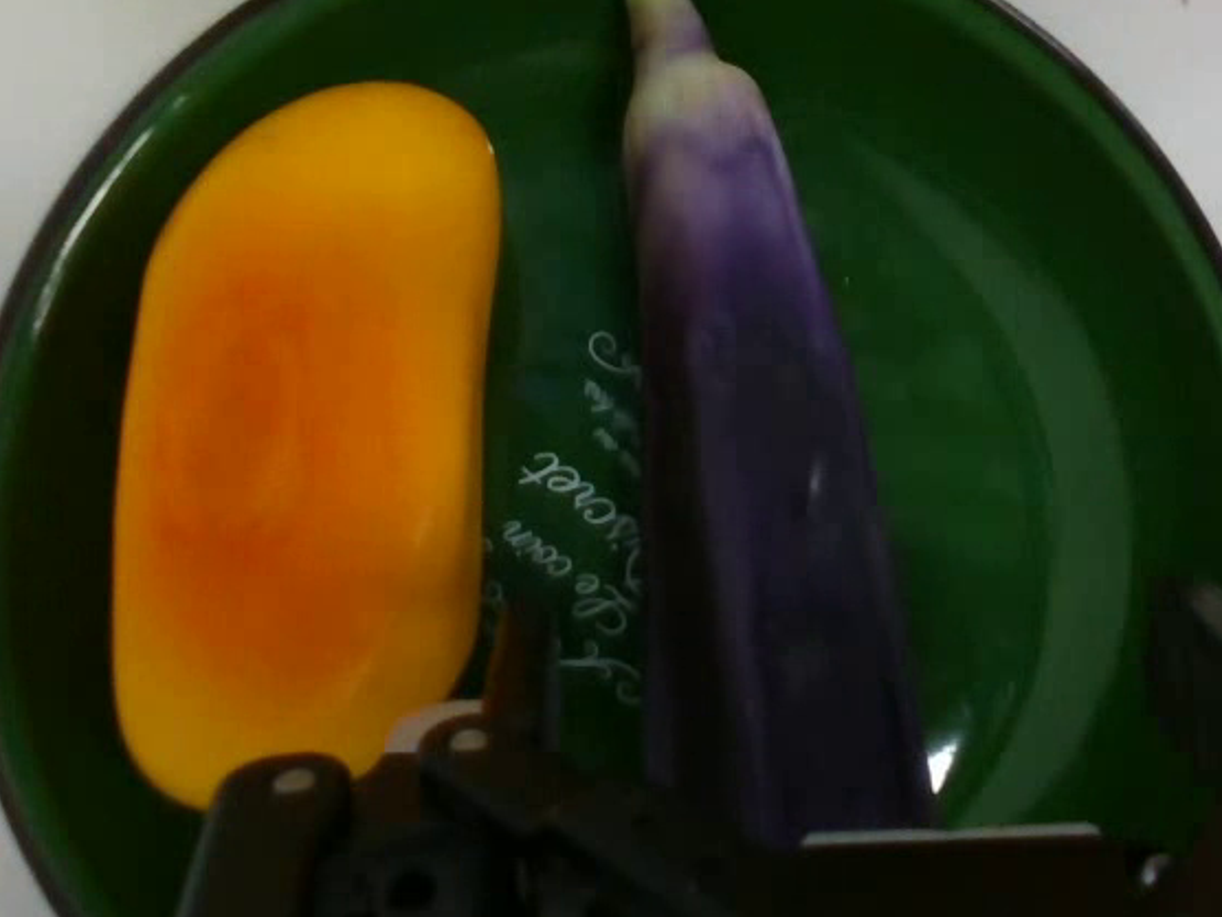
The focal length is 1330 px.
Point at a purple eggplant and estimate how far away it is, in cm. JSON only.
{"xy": [761, 493], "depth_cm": 21.2}
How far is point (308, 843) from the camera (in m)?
0.118
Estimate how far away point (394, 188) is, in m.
0.219
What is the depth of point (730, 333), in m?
0.218
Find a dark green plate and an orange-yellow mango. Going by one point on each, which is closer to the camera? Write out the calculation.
Dark green plate: at (1069, 383), depth: about 26.7 cm
Orange-yellow mango: at (300, 429), depth: about 21.4 cm
Comparison: 21.4 < 26.7
Closer: orange-yellow mango
